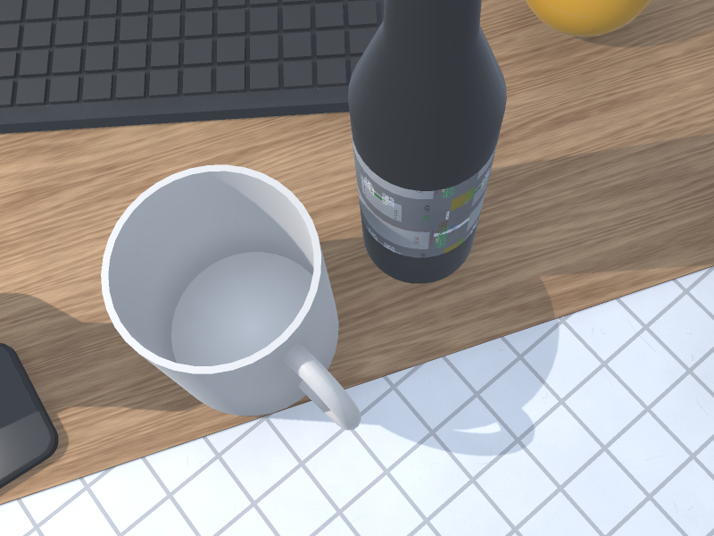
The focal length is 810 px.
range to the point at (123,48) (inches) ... 18.2
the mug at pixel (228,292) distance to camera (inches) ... 16.7
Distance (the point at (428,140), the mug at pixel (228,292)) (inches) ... 6.9
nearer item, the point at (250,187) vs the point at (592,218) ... point at (250,187)
